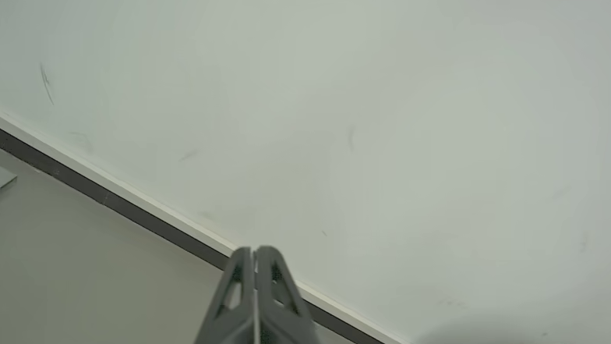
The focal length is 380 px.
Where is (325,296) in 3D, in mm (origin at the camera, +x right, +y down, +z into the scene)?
(42, 253, 763)

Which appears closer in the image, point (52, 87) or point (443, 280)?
point (52, 87)

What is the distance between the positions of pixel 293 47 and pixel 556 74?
0.350 metres

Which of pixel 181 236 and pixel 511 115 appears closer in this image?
pixel 511 115

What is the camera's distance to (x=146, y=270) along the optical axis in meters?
0.636

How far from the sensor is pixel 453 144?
2.012 feet

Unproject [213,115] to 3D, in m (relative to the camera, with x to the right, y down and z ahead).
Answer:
(-0.146, -0.089, 0.609)

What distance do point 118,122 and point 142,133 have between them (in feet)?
0.147

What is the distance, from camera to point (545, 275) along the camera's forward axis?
70.8cm

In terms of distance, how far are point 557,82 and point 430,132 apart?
0.166 meters

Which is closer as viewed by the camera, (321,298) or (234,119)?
(234,119)

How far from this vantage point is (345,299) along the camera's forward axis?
766 mm

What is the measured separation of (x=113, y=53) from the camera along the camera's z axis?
0.572 meters

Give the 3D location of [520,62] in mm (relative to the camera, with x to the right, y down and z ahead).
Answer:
(280, -141, 562)

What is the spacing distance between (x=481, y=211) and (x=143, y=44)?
593 mm

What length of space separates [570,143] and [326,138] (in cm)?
34.7

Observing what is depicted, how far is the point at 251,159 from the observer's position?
640mm

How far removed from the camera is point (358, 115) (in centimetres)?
60.0

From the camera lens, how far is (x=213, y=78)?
584mm

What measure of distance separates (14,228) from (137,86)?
30.5cm

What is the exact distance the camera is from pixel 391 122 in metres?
0.602
